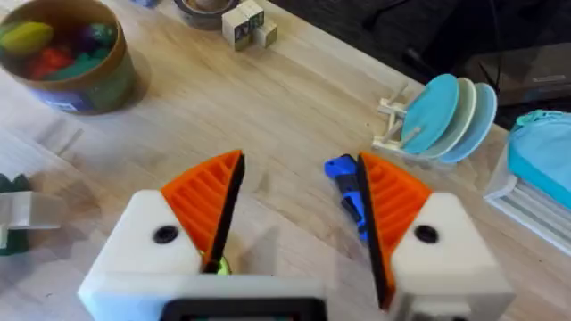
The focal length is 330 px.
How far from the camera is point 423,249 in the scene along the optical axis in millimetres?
115

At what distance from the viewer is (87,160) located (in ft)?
1.444

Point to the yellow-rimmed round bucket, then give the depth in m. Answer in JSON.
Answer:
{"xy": [67, 53], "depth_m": 0.422}

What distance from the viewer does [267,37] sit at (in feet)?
1.719

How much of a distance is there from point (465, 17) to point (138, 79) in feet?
4.342

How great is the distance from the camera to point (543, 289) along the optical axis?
429mm

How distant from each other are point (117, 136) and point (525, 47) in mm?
2039

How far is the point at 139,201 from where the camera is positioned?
0.140 metres

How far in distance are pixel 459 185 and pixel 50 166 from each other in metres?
0.567

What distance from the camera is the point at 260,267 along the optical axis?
408 mm

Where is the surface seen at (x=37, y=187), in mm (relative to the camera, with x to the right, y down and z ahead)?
(-324, 41, 420)

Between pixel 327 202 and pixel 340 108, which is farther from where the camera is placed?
pixel 340 108

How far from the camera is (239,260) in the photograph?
40.8 cm

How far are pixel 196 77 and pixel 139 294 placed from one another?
0.451 metres

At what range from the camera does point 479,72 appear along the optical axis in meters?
1.525

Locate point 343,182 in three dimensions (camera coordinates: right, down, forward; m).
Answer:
(0.071, 0.035, 0.427)

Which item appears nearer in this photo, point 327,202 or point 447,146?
point 447,146

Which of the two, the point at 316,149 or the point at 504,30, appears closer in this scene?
the point at 316,149
